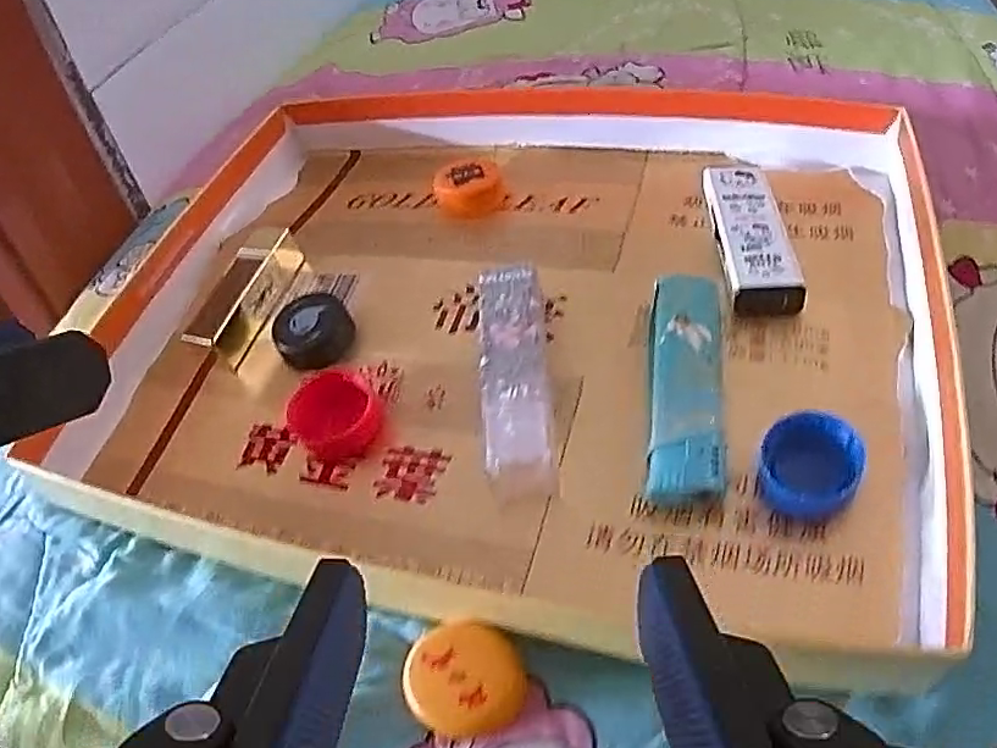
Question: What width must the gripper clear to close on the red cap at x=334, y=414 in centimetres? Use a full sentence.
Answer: The true width of the red cap at x=334, y=414 is 3.0 cm.

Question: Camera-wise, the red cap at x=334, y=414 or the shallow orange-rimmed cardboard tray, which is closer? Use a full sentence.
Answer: Weighing the red cap at x=334, y=414 against the shallow orange-rimmed cardboard tray for camera distance, the nearer is the shallow orange-rimmed cardboard tray.

